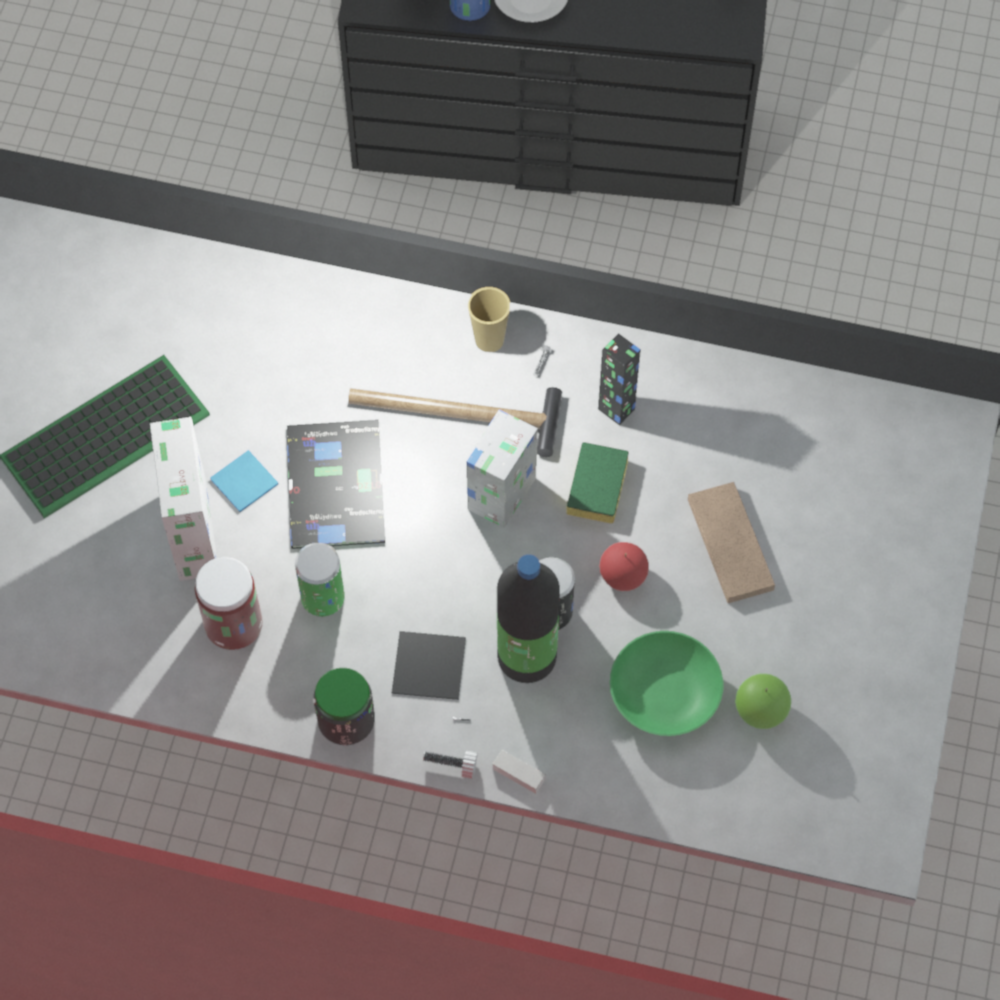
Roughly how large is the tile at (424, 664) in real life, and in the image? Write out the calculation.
True size ~ 9.8 cm
Edge pixels: (395, 662), (461, 668)
Size in the image = sqrt((461 - 395)**2 + (668 - 662)**2) = 66 px
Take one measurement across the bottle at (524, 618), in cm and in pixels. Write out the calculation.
True size ~ 8.5 cm
Edge pixels: (497, 618), (558, 618)
Size in the image = 558 - 497 = 61 px
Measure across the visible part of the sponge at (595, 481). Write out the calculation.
True size ~ 7.5 cm
Edge pixels: (573, 476), (621, 488)
Size in the image = sqrt((621 - 573)**2 + (488 - 476)**2) = 49 px
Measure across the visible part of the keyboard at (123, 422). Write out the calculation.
True size ~ 29.9 cm
Edge pixels: (21, 487), (186, 384)
Size in the image = sqrt((186 - 21)**2 + (487 - 384)**2) = 195 px
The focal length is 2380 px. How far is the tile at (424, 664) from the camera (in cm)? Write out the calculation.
Distance from the camera = focal length * true size / size in the image = 2380 * 9.8 / 66 = 353.4 cm
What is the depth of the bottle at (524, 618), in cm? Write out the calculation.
Distance from the camera = focal length * true size / size in the image = 2380 * 8.5 / 61 = 331.6 cm
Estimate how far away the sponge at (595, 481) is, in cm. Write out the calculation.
Distance from the camera = focal length * true size / size in the image = 2380 * 7.5 / 49 = 364.3 cm
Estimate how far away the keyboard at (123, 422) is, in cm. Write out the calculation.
Distance from the camera = focal length * true size / size in the image = 2380 * 29.9 / 195 = 364.9 cm
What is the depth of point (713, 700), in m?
3.440
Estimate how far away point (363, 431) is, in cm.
366.2
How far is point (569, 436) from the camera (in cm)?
366.9
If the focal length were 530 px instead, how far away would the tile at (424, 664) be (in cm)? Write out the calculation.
Distance from the camera = focal length * true size / size in the image = 530 * 9.8 / 66 = 78.7 cm
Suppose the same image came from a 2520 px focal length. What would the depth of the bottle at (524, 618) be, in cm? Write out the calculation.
Distance from the camera = focal length * true size / size in the image = 2520 * 8.5 / 61 = 351.1 cm
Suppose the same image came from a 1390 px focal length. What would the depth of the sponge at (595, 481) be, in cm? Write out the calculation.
Distance from the camera = focal length * true size / size in the image = 1390 * 7.5 / 49 = 212.8 cm
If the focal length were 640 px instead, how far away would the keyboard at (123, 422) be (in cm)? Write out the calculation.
Distance from the camera = focal length * true size / size in the image = 640 * 29.9 / 195 = 98.1 cm
